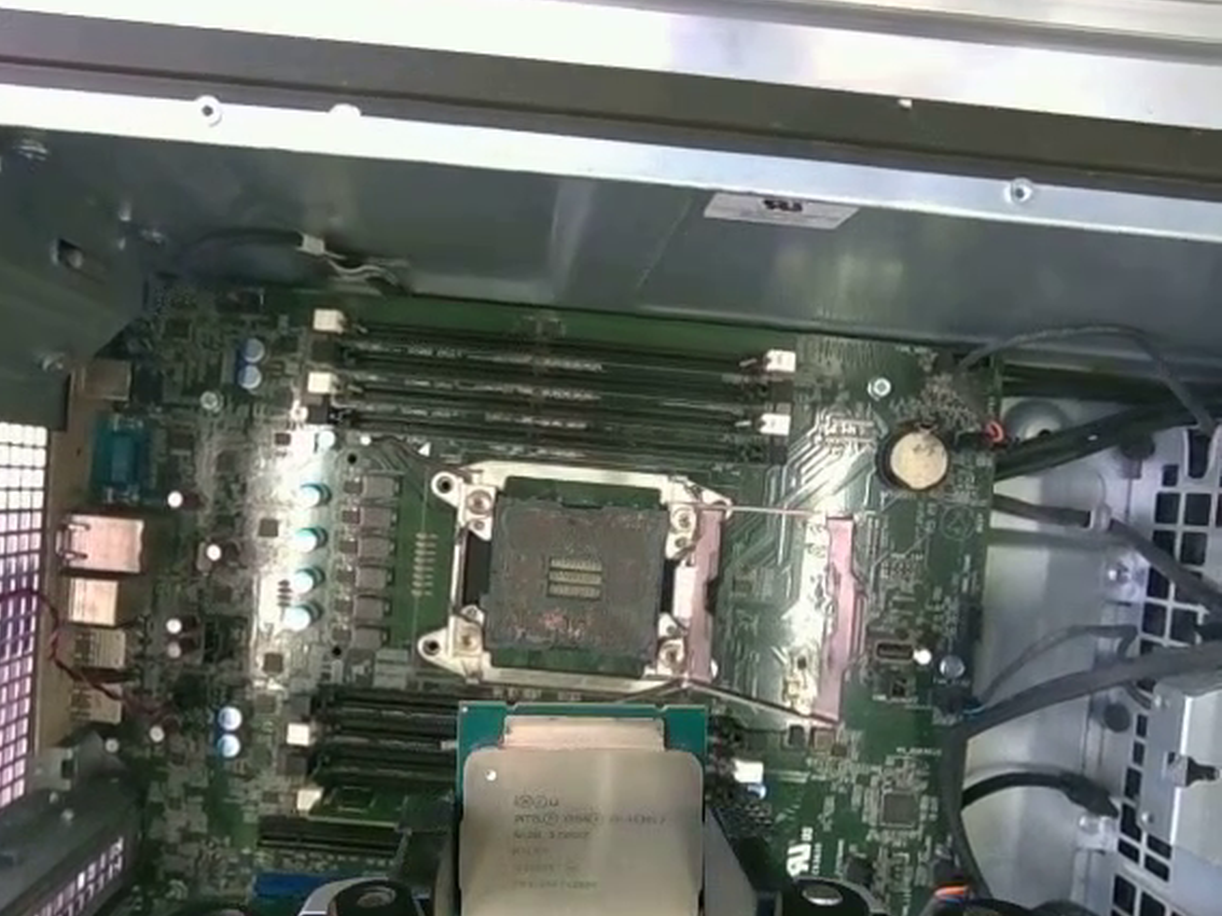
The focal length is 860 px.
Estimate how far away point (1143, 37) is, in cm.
32.0
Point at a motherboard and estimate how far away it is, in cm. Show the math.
Pixel: (367, 514)
Edges: (71, 628), (974, 643)
Apparent span = sqrt((974 - 71)^2 + (643 - 628)^2) = 903 px
Real span ≈ 30.6 cm
Depth = focal length * real span / apparent span = 860 * 30.6 / 903 = 29.1 cm
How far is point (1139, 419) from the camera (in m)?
0.30
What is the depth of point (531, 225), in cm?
21.1
